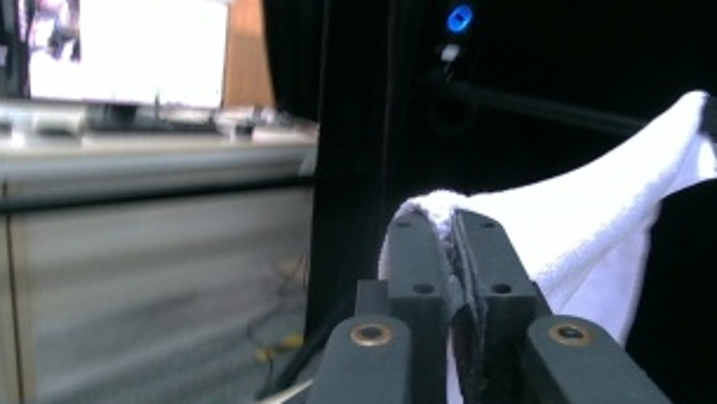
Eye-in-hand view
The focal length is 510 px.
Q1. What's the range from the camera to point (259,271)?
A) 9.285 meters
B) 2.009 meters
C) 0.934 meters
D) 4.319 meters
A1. B)

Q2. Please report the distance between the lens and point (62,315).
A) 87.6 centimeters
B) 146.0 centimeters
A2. B)

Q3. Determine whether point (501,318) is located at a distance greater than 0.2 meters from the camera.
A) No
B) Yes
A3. A)

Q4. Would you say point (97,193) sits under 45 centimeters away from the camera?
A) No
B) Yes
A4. A)

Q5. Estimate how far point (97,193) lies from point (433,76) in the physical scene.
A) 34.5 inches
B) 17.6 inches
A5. A)

